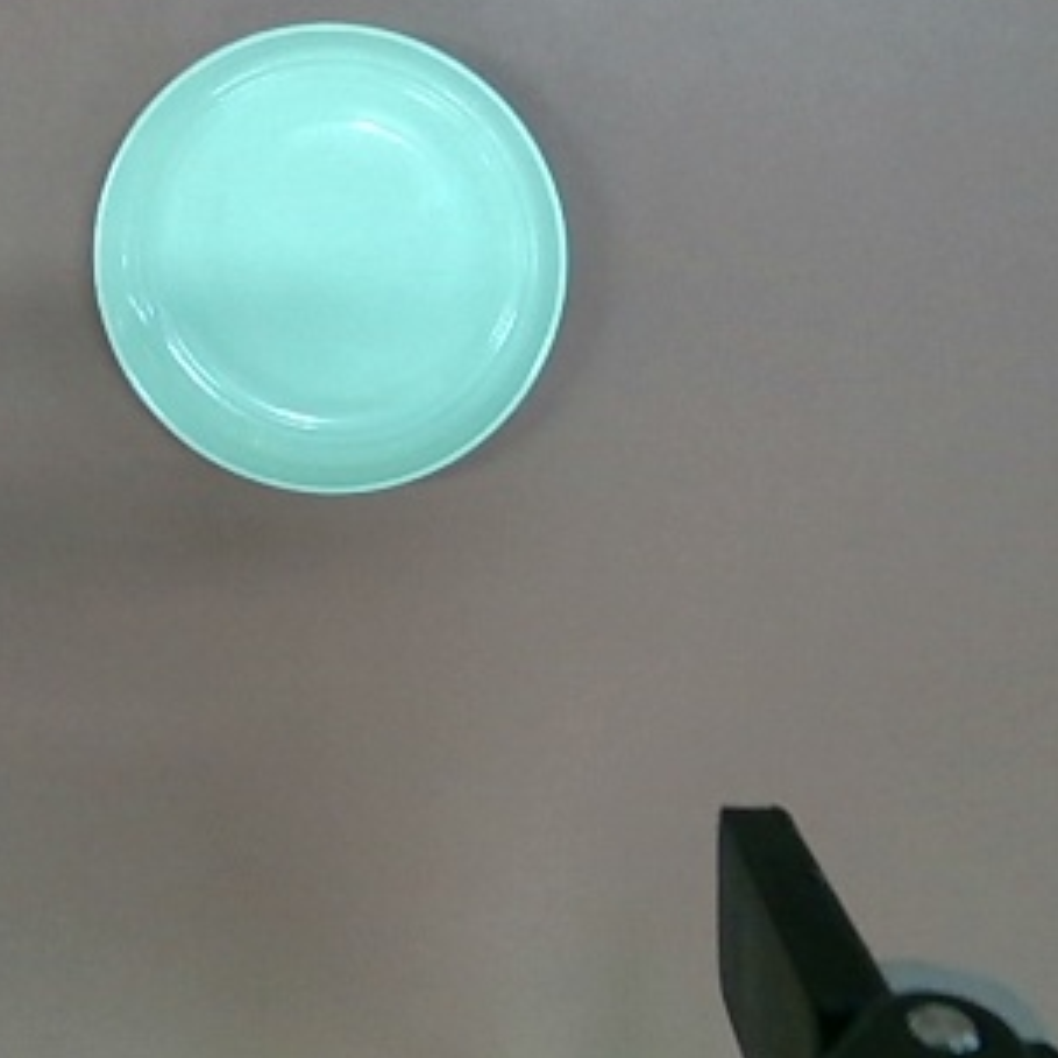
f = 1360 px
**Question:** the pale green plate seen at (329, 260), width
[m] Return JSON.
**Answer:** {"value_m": 0.199}

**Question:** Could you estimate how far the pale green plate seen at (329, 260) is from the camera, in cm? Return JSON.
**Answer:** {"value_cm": 58.6}

